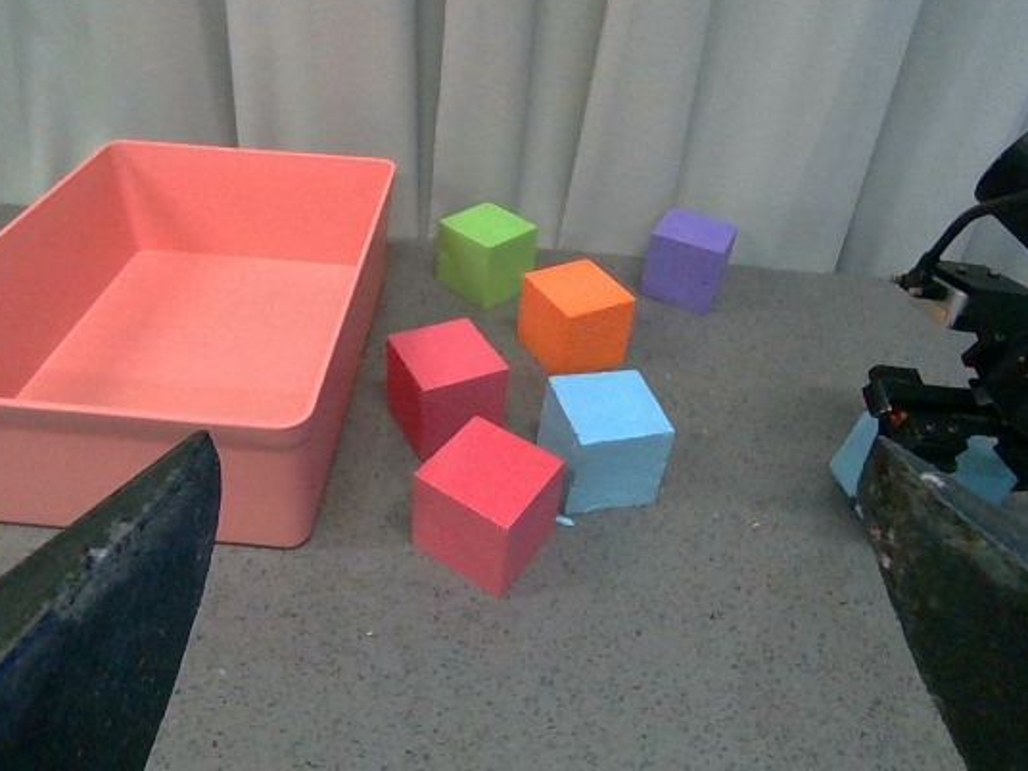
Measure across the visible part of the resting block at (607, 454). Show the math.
True size ≈ 8.1 cm
Endpoints: (600, 372), (612, 506)
Size in pixels = √((612 − 600)² + (506 − 372)²) = 135 px
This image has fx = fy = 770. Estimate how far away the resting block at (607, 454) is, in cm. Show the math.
Depth = focal length × true size / size in pixels = 770 × 8.1 / 135 = 46.2 cm
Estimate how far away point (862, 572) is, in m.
0.44
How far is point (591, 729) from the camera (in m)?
0.35
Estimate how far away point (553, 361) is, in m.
0.57
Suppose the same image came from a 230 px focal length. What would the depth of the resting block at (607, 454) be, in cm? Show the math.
Depth = focal length × true size / size in pixels = 230 × 8.1 / 135 = 13.8 cm
